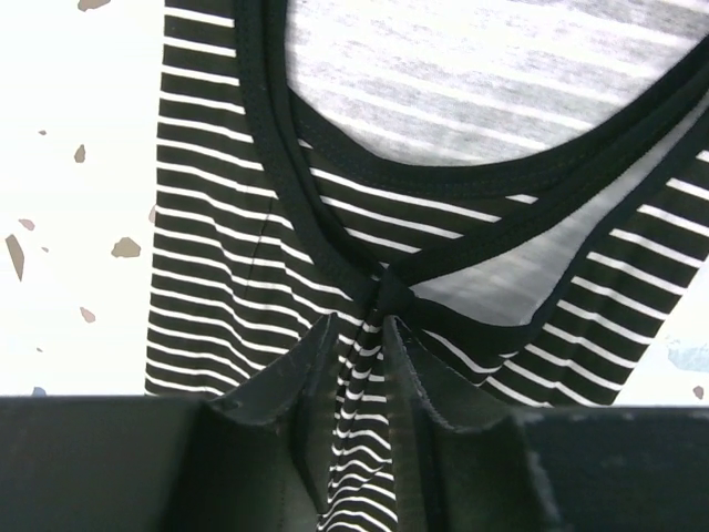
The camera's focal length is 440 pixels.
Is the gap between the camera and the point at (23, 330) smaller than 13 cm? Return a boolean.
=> False
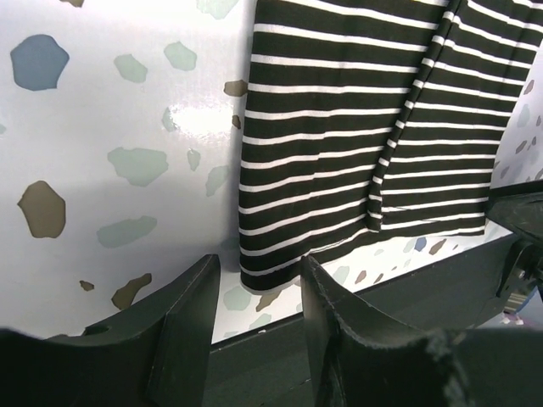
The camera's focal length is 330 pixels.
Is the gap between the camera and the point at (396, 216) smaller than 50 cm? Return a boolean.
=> True
